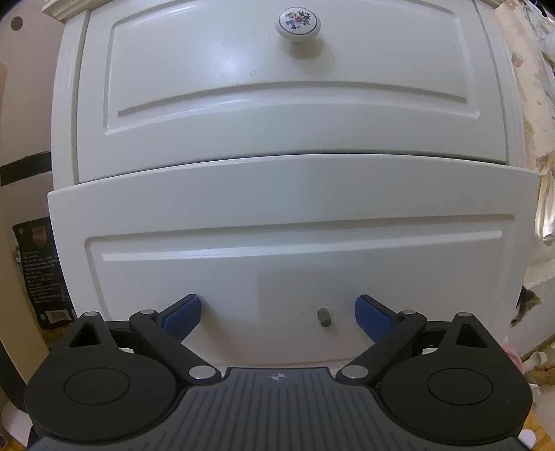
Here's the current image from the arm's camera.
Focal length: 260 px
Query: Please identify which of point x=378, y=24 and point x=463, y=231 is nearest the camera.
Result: Point x=378, y=24 is in front.
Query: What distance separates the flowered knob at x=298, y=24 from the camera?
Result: Its depth is about 13.5 cm.
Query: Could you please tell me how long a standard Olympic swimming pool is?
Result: 50 metres
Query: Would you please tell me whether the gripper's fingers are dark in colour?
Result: Yes, the gripper's fingers are dark.
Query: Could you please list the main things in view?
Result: White drawer fronts, a patterned knob, black gripper fingers
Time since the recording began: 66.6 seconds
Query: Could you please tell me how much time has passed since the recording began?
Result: It has been 66.6 seconds since the recording began.
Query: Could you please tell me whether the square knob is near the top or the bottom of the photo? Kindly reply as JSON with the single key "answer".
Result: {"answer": "The knob is round, not square, and it is near the top of the photo."}
